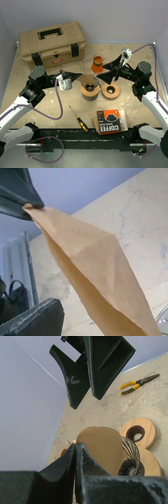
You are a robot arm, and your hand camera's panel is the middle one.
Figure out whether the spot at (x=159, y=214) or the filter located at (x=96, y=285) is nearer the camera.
filter located at (x=96, y=285)
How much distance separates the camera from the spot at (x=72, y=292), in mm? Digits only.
129
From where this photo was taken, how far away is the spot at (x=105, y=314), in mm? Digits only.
192
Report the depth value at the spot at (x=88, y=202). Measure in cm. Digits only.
85.4
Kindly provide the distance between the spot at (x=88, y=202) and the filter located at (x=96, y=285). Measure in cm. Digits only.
68.1
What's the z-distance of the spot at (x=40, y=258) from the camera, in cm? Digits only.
80.2
